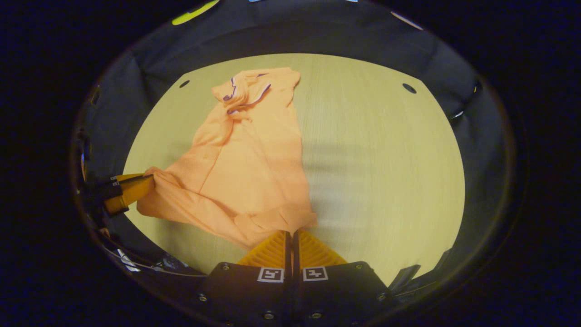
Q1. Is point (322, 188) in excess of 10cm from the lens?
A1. yes

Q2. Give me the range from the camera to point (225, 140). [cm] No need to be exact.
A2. approximately 28cm

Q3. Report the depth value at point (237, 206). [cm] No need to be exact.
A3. approximately 23cm

